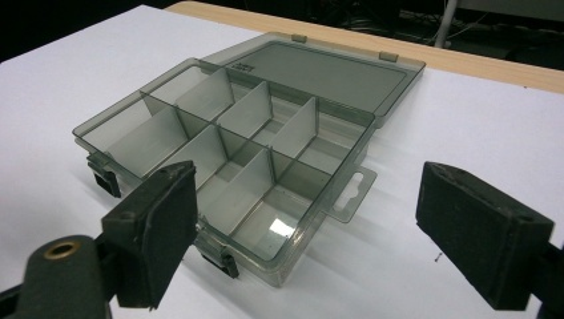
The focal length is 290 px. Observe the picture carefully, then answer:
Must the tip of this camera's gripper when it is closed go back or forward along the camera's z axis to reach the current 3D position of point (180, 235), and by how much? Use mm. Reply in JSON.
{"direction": "back", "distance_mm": 31}

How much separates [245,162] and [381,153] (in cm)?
10.9

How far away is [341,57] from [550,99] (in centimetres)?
19.8

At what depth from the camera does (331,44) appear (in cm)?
35.4

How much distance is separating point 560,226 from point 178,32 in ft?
1.575

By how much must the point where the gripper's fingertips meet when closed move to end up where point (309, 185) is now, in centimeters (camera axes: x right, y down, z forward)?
(1.0, 0.8, 7.8)

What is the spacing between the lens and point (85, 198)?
229 millimetres

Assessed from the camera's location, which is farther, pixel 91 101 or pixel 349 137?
pixel 91 101

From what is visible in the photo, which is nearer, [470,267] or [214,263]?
[470,267]

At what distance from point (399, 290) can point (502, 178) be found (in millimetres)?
119

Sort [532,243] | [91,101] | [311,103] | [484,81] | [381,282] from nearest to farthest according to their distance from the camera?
[532,243], [381,282], [311,103], [484,81], [91,101]

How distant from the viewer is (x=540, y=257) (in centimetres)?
6.1

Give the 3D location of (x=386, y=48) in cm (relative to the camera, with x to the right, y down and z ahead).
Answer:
(14.5, -15.3, 39.4)

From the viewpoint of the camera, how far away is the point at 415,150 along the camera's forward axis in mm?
233

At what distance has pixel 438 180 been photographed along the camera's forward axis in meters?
0.083

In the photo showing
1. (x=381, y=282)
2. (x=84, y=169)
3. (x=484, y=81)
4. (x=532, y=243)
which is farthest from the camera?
(x=484, y=81)

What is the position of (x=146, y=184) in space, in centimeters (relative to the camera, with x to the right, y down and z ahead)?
(-3.6, 0.6, 7.8)

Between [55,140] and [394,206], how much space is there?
1.043ft

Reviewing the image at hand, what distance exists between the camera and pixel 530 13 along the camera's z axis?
4.072 feet

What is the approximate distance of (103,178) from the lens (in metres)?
0.213

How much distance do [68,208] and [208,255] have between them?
0.465 ft

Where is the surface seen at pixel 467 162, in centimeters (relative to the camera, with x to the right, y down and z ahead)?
(14.3, 0.2, 21.9)

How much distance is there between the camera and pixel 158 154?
0.791 feet

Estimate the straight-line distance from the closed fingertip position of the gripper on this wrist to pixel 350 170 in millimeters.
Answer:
75

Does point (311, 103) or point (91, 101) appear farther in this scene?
point (91, 101)

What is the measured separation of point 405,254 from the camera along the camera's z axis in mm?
177

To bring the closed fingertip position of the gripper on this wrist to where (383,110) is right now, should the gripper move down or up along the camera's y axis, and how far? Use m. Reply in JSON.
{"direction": "up", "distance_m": 0.052}
